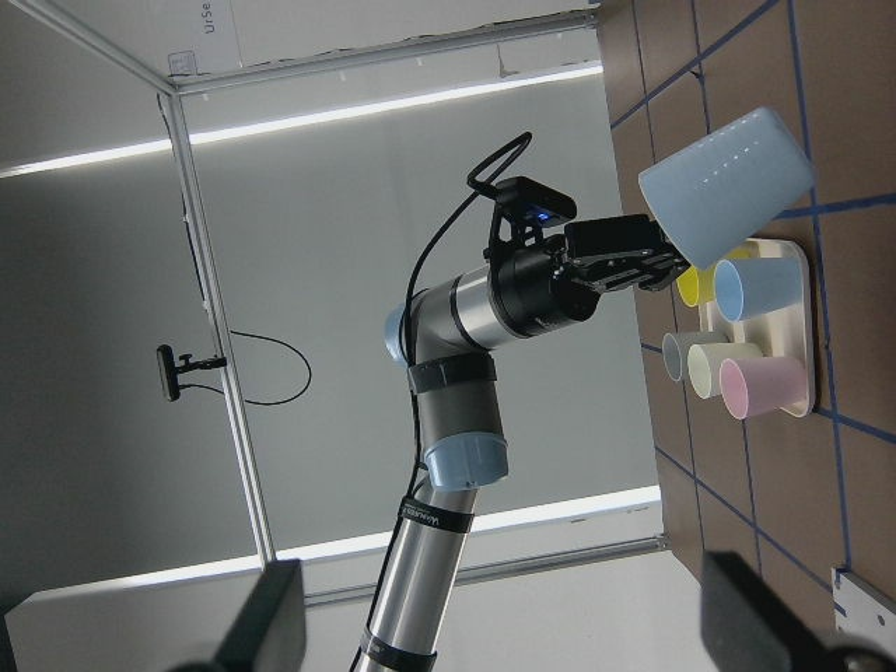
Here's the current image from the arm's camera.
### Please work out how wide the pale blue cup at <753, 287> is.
6.4cm

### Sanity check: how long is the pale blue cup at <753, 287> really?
9.7cm

